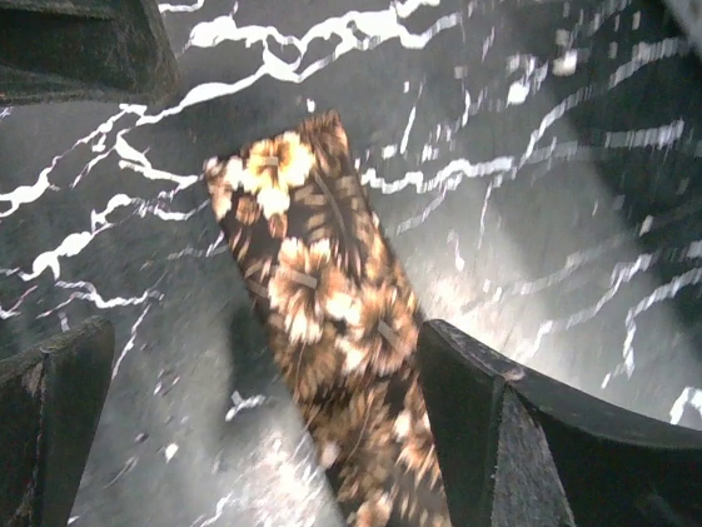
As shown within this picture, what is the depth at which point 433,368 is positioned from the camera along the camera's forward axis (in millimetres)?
136

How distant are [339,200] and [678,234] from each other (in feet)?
0.421

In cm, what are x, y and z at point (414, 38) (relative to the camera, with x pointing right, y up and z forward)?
(2.6, 9.3, 22.7)

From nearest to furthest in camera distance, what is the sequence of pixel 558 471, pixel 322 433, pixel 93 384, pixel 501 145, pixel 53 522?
pixel 558 471 < pixel 53 522 < pixel 93 384 < pixel 322 433 < pixel 501 145

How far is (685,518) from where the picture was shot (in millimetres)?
59

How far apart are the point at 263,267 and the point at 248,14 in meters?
0.127

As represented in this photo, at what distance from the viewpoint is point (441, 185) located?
0.218m

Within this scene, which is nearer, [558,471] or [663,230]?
[558,471]

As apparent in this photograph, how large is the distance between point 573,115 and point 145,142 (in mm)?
175

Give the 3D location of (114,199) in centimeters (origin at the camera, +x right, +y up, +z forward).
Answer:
(-10.3, 2.8, 22.5)

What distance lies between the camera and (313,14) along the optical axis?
232 mm

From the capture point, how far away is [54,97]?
0.401 feet

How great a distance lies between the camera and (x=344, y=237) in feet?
0.564

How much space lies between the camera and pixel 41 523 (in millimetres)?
99

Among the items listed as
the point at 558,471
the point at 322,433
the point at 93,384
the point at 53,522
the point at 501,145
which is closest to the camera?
the point at 558,471

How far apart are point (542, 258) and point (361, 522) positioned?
0.382ft

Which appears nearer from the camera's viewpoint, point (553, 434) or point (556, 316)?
point (553, 434)

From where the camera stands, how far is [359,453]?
19.5 cm

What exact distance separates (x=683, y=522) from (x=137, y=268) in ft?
0.672

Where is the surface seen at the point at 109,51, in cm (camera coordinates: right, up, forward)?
(-5.9, 5.2, 12.6)

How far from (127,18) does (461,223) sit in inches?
5.47

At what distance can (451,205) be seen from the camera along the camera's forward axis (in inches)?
8.52

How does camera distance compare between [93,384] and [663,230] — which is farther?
[663,230]
